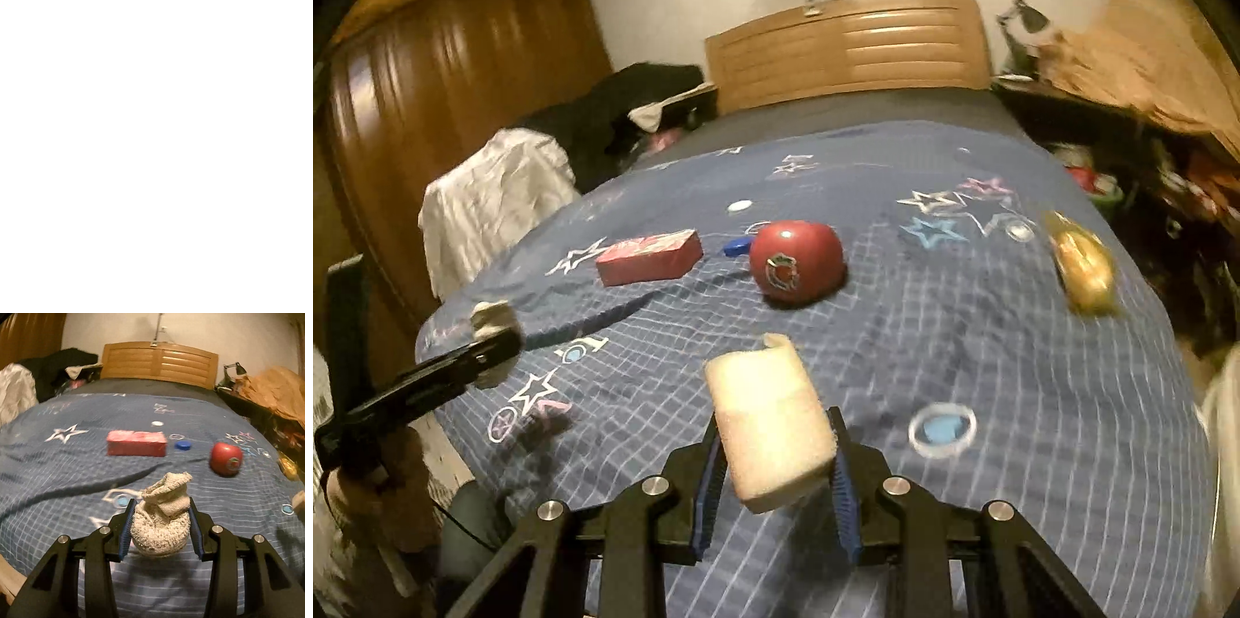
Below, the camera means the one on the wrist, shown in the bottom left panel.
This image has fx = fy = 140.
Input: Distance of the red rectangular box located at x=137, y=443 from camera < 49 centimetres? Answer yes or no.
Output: Yes
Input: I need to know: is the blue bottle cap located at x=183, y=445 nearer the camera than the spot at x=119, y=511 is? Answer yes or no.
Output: No
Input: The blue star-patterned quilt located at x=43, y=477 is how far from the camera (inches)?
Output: Roughly 9.1 inches.
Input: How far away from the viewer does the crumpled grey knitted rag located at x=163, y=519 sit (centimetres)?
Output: Its depth is about 10.2 centimetres.
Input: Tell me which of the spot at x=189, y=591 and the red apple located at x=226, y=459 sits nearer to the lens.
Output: That would be the spot at x=189, y=591.
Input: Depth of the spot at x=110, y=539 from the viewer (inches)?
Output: 2.9 inches from the camera.
